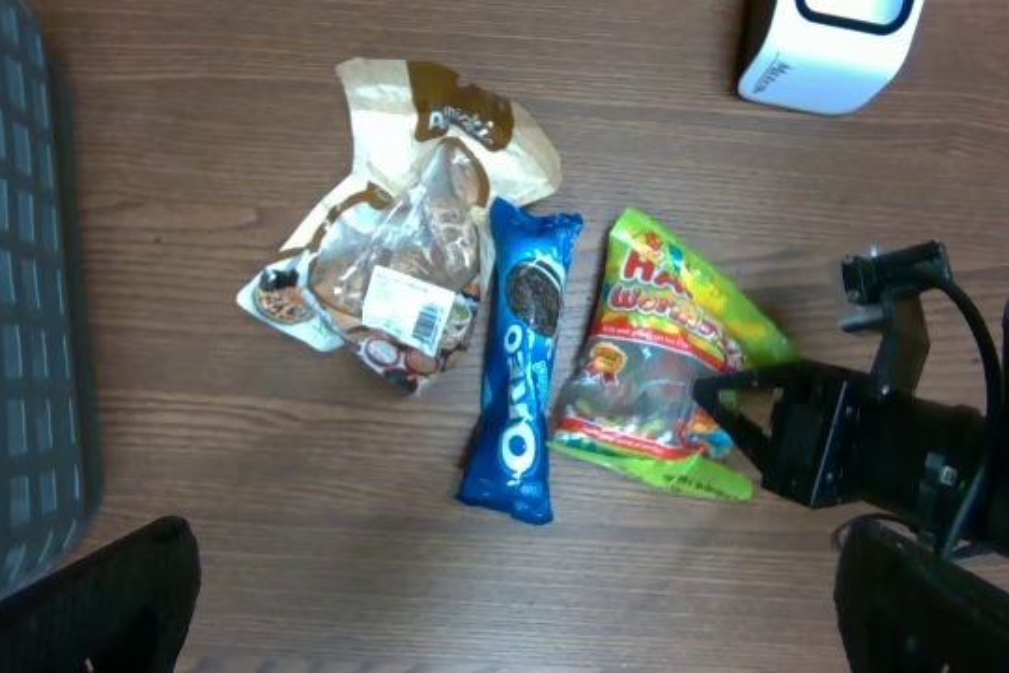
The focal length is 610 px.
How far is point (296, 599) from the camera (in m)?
0.38
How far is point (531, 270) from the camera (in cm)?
36.6
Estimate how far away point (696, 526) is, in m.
0.40
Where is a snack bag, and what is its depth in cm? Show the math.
Location: (679, 329)
Opposite edges: (644, 478), (711, 268)
Size in the image = sqrt((711 - 644)**2 + (478 - 268)**2) = 220 px
Physical size ~ 14.0 cm
Depth = focal length * physical size / size in the image = 610 * 14.0 / 220 = 38.8 cm
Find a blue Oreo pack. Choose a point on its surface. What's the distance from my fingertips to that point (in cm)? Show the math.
Where the fingertips would meet: at (503, 552), depth ~ 9.5 cm
Blue Oreo pack: at (503, 485), depth ~ 36.0 cm
Ahead = object depth - fingertip depth = 36.0 - 9.5 = 26.5 cm
Right of the fingertips ~ -0.2 cm
Down from the fingertips ~ 5.3 cm
Straight-line distance = sqrt(ahead**2 + right**2 + down**2) = sqrt(26.5**2 + (-0.2)**2 + 5.3**2) = 27.0 cm
